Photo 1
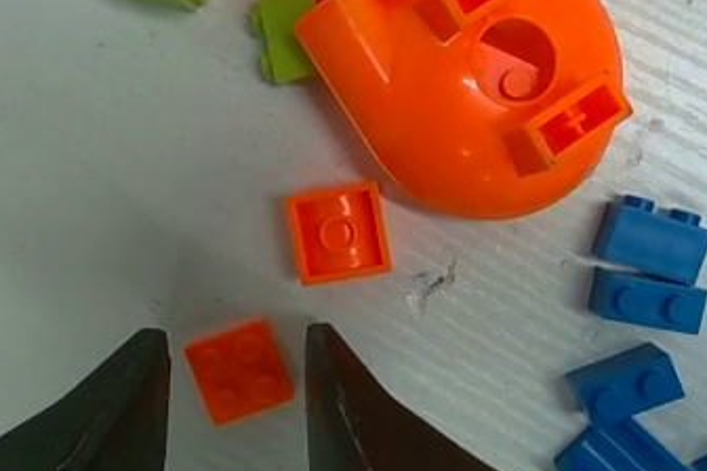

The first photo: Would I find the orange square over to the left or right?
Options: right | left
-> left
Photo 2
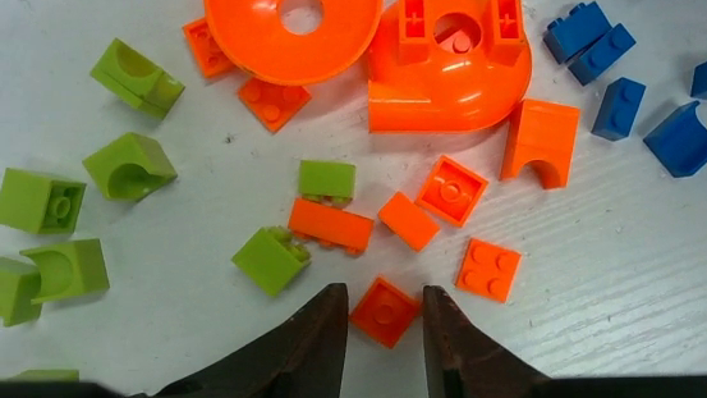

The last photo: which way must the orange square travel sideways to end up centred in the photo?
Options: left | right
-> left
